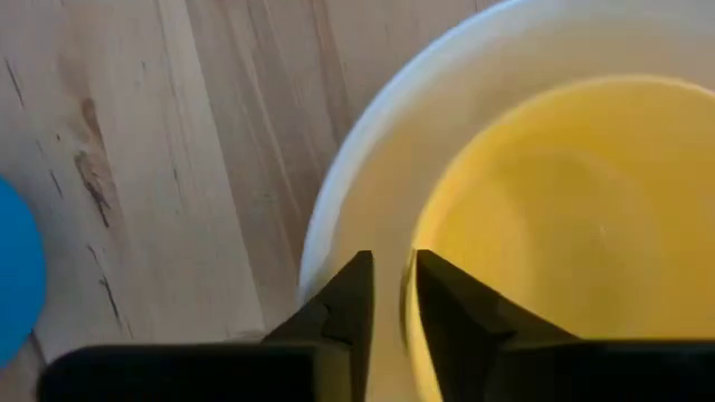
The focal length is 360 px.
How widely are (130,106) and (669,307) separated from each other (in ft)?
0.71

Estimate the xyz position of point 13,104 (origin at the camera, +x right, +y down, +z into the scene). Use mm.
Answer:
(-137, -39, 140)

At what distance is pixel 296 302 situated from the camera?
0.15 m

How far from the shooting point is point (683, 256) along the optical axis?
12.8 centimetres

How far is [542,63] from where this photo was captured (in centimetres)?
9.8

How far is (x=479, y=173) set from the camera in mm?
126

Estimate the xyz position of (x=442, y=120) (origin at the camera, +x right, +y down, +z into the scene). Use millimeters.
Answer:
(21, -23, 99)

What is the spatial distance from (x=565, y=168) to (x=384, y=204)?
7.6 cm

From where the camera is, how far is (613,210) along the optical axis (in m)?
0.13

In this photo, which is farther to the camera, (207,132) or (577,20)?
(207,132)

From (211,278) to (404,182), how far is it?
3.60 inches

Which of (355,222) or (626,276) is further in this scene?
(626,276)

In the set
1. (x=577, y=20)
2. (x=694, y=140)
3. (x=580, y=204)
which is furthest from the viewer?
(x=580, y=204)

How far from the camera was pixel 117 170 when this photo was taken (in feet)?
0.47

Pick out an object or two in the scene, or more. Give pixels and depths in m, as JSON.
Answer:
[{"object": "white bowl", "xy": [369, 191], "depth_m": 0.093}]

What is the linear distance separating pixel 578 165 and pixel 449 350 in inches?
3.62

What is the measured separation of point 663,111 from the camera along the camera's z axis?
4.39 inches

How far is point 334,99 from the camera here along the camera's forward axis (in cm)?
14.3
